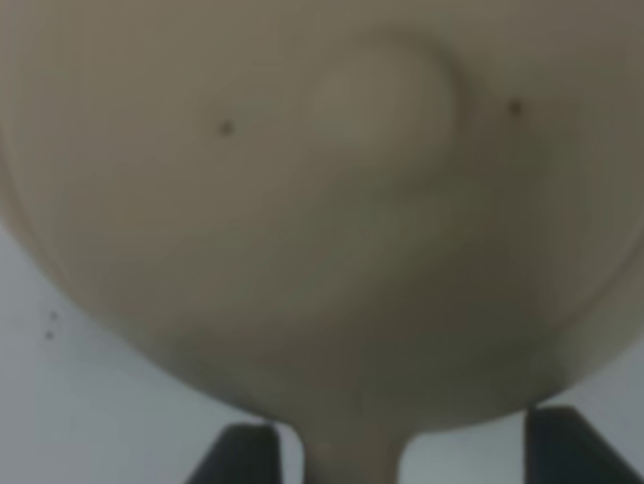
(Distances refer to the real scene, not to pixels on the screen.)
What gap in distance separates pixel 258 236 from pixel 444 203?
25 mm

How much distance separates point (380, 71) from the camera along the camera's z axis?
0.425 ft

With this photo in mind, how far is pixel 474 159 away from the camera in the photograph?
134mm

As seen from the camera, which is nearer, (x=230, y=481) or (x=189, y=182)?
(x=230, y=481)

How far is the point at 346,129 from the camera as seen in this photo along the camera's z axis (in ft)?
0.426

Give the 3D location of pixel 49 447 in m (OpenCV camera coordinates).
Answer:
(-0.043, 0.033, 0.166)

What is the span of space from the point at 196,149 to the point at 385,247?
0.028 metres

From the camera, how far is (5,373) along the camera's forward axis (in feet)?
0.536

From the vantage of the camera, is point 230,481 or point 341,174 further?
point 341,174

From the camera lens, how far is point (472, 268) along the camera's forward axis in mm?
136

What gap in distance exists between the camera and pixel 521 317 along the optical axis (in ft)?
0.462

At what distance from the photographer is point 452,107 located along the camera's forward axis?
0.132 meters

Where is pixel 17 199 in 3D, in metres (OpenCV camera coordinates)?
(-0.044, -0.006, 0.150)

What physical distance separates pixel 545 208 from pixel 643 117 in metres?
0.020

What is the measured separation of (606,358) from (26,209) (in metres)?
0.094

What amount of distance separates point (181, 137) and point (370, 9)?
30 millimetres

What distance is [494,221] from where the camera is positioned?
0.136 m

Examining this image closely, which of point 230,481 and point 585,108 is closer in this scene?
point 230,481

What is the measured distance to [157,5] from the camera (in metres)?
0.131

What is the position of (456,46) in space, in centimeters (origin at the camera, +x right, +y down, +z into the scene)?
(1.8, -2.6, 13.2)
